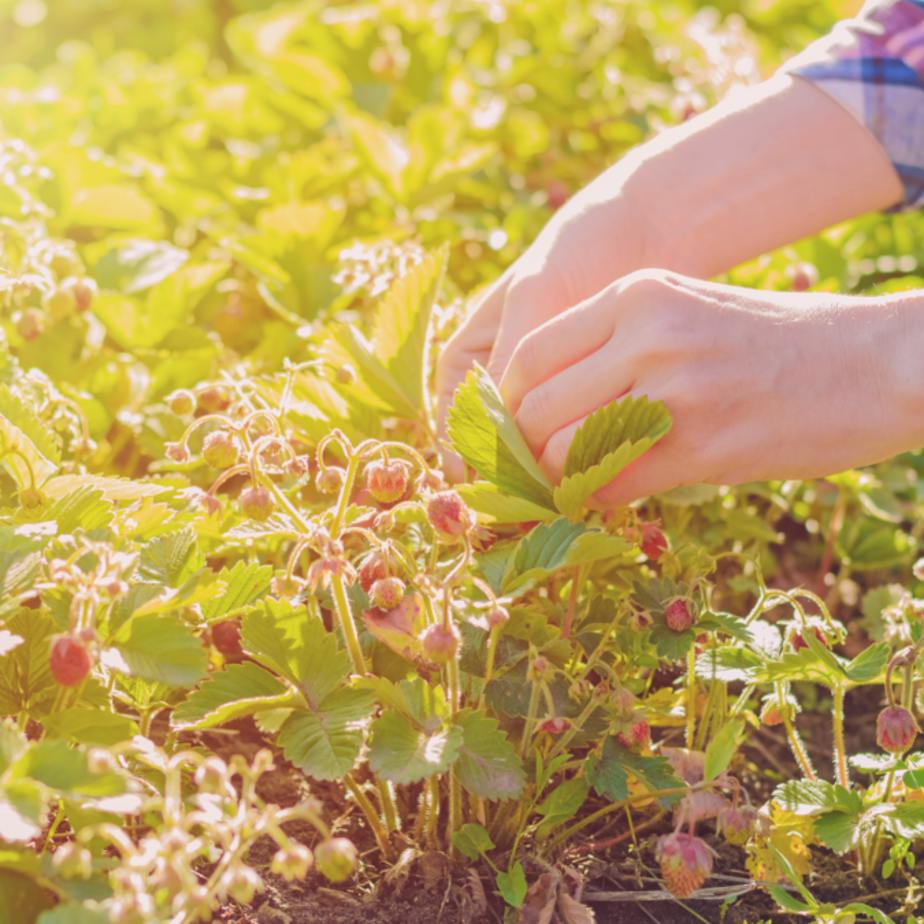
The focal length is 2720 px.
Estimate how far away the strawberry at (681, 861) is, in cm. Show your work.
Opposite edges: (684, 833), (684, 898)
Actual size ≈ 2.2 cm
Size in pixels = 898 − 833 = 65 px
Depth = focal length × actual size / size in pixels = 2720 × 2.2 / 65 = 92.1 cm
